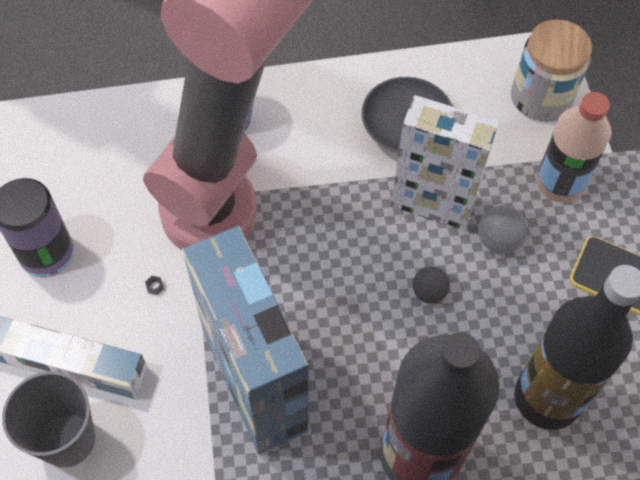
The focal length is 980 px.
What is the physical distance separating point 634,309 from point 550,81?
0.29 meters

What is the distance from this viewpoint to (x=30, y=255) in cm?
108.5

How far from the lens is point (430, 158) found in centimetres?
106.6

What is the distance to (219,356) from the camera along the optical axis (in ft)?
3.32

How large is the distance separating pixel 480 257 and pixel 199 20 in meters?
0.53

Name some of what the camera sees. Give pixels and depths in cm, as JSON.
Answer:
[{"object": "ball", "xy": [431, 284], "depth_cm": 109.4}, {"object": "cup", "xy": [50, 419], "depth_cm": 105.3}]

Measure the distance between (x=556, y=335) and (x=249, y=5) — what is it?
16.41 inches

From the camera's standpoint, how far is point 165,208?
1102 millimetres

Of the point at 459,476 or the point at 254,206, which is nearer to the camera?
the point at 459,476

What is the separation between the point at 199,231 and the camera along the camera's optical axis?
1.13 m

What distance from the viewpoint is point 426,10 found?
2.22m

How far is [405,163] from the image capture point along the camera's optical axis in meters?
1.09

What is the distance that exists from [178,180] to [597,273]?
497 mm

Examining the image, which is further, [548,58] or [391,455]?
[548,58]

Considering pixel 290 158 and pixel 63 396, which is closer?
pixel 63 396

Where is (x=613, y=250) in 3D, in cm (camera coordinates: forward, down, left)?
(115.4, 1.2, -34.7)

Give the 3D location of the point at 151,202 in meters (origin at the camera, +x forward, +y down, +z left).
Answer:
(1.187, -0.046, 0.205)

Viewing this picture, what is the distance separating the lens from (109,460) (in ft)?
3.41
